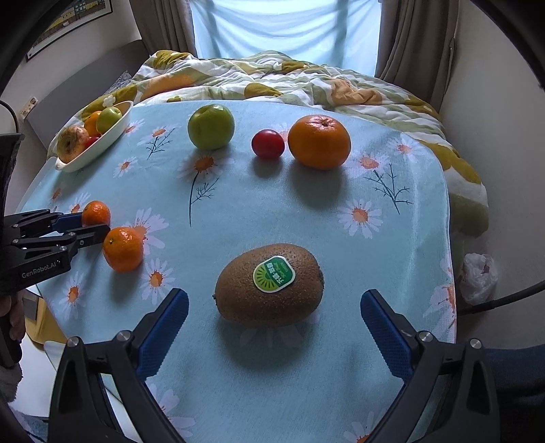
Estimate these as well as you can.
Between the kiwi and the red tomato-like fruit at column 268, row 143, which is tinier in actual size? the red tomato-like fruit
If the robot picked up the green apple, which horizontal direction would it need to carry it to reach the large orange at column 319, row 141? right
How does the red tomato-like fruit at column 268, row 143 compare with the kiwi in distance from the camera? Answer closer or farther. farther
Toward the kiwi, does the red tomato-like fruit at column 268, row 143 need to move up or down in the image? down
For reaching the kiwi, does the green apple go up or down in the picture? down
